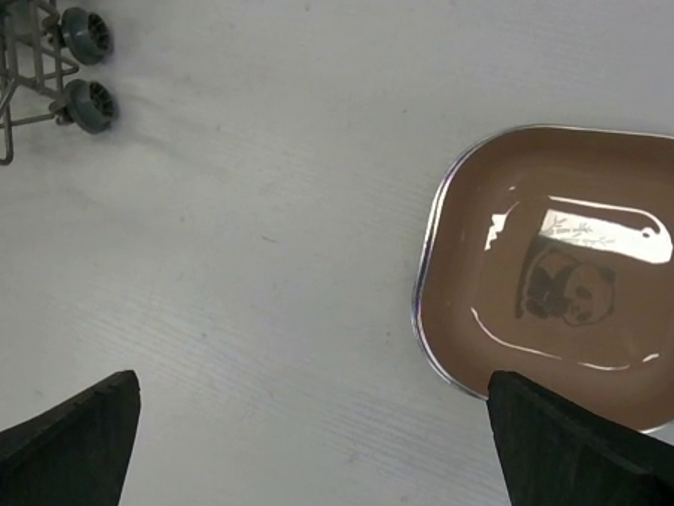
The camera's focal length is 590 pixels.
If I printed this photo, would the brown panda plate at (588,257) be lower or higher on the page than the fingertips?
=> higher
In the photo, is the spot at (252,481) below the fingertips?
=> yes
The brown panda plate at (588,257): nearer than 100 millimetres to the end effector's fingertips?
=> no
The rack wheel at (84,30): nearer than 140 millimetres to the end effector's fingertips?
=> no
